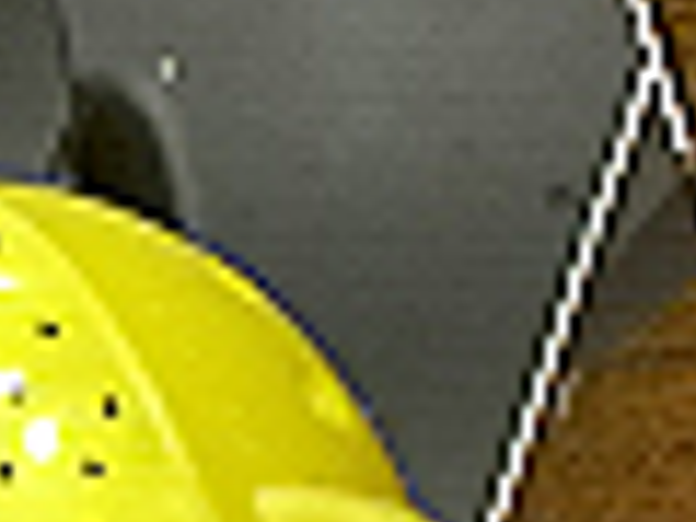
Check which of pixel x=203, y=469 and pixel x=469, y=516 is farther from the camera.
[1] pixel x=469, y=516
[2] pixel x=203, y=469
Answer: 1
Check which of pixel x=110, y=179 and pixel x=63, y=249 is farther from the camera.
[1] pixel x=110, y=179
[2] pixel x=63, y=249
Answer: 1
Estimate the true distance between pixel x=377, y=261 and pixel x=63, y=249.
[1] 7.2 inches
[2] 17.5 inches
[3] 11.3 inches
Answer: 3
